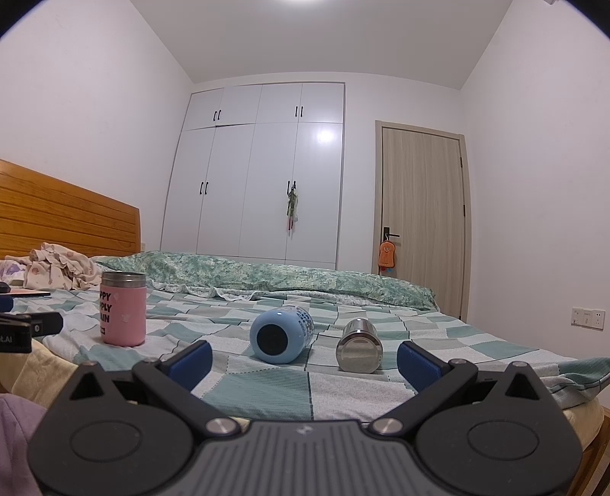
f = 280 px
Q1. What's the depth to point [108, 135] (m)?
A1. roughly 1.607 meters

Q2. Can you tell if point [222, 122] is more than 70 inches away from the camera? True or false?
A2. true

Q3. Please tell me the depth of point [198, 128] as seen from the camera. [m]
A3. roughly 2.597 meters

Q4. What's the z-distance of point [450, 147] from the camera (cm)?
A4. roughly 234.0 centimeters

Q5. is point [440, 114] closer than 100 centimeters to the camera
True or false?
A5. false

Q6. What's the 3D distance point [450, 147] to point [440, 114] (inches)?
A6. roughly 15.7 inches

